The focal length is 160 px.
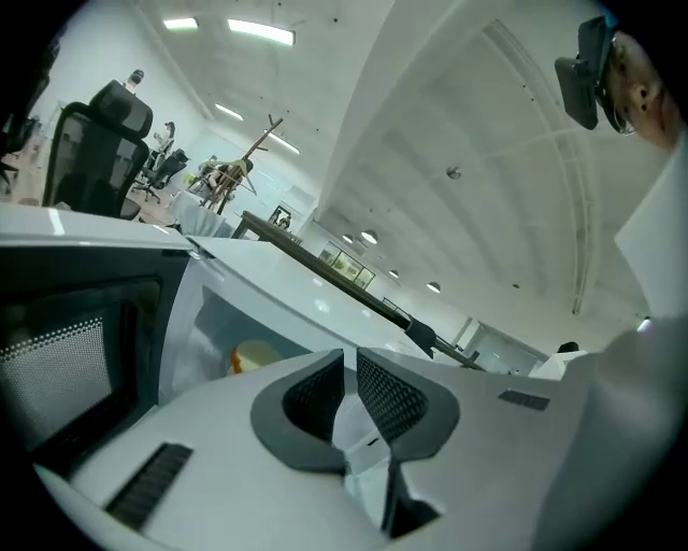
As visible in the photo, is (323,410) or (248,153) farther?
(248,153)

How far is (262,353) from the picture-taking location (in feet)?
0.86

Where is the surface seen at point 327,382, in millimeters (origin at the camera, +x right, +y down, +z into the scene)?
(-11, 64, 84)

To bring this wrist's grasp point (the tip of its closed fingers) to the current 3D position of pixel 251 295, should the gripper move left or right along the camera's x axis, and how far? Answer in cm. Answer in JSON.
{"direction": "left", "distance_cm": 9.0}

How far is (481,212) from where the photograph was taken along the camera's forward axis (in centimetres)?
225.4

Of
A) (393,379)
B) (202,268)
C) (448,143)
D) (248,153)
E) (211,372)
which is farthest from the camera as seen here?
(448,143)

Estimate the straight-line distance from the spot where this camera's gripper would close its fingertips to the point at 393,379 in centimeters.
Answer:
4.2

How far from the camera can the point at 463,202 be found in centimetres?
236.6

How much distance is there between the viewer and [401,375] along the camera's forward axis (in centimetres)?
7.0

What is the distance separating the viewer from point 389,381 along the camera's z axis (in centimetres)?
7.4

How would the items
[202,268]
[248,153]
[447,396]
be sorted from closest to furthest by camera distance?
[447,396]
[202,268]
[248,153]

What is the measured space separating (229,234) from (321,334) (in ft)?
4.03

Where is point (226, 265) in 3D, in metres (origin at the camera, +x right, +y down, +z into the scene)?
(-0.101, -0.006, 0.119)

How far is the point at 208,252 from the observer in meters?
0.11

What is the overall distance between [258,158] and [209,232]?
14.777 feet

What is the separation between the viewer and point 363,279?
20.333 feet

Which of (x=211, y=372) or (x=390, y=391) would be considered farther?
(x=211, y=372)

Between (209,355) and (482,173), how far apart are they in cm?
306.0

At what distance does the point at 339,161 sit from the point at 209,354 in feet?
7.72

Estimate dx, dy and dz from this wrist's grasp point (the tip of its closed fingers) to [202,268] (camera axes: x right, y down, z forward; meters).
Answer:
(-0.132, -0.057, 0.004)

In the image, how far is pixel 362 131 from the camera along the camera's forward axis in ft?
3.99

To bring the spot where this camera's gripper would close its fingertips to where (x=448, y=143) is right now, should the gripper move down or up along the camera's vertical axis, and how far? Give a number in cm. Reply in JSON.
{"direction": "up", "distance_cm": 184.8}

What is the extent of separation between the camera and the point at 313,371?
7.7cm

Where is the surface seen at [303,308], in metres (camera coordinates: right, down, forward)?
(-0.041, 0.034, 0.152)

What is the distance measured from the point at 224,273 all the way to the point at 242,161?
1.26m

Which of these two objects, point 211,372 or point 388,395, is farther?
point 211,372
